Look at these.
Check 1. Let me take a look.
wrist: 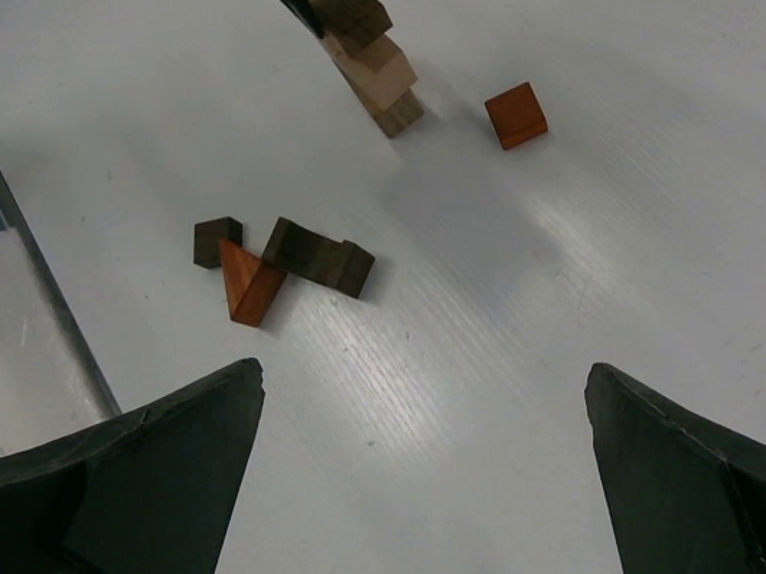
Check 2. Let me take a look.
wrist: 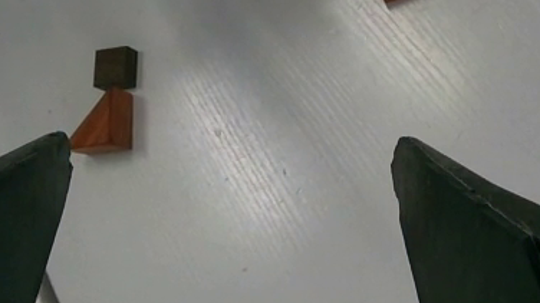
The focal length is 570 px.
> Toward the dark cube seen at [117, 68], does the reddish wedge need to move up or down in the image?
up
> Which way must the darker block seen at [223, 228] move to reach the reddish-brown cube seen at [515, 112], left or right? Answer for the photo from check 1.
right
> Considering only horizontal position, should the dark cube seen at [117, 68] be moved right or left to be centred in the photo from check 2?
right
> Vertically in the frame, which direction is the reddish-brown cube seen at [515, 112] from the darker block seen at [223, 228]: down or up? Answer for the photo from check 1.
up
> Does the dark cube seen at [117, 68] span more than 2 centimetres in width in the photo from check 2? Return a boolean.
true
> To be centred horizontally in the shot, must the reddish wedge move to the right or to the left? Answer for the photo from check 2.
right
